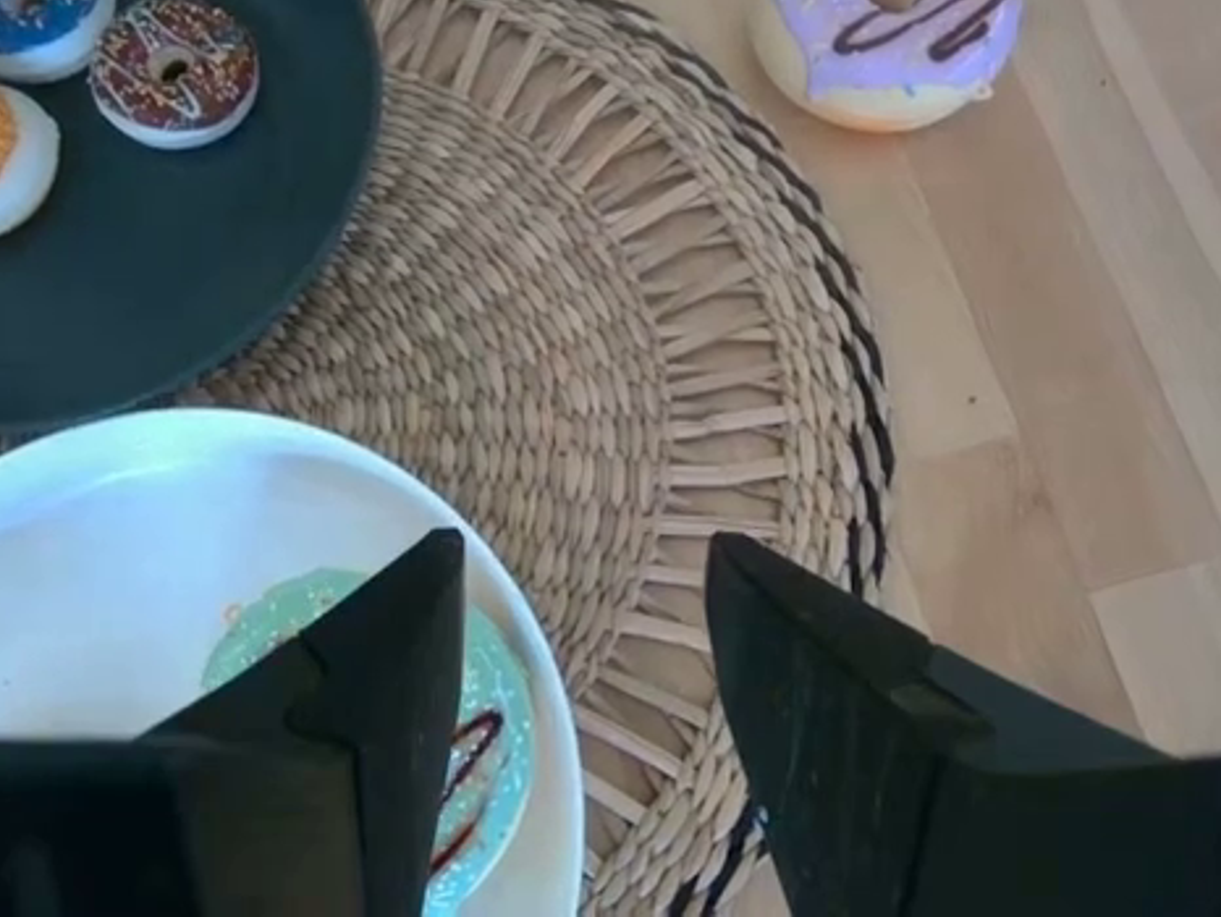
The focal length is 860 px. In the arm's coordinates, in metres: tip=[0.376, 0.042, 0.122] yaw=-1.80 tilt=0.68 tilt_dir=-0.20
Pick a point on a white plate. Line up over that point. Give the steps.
White plate: pixel (69, 551)
Where the gripper would land: (559, 660)
Gap right in the picture ≈ -0.133 m
Gap up in the picture ≈ 0.027 m
Picture right, in the arm's axes = (cos(yaw), sin(yaw)) = (cos(-1.80), sin(-1.80)) = (-0.227, -0.974)
Picture up, in the arm's axes = (-sin(yaw), cos(yaw)) = (0.974, -0.227)
Move = gap right × picture right + gap up × picture up = -0.133 × (-0.227, -0.974) + 0.027 × (0.974, -0.227) = (0.056, 0.123) m
New position = tip + move = (0.376, 0.042) + (0.056, 0.123) = (0.432, 0.165) m
Distance to move = √(0.056² + 0.123²) = 0.135 m
Lined up before moving (within 0.02 m)? 0.135 ≥ 0.02, so no
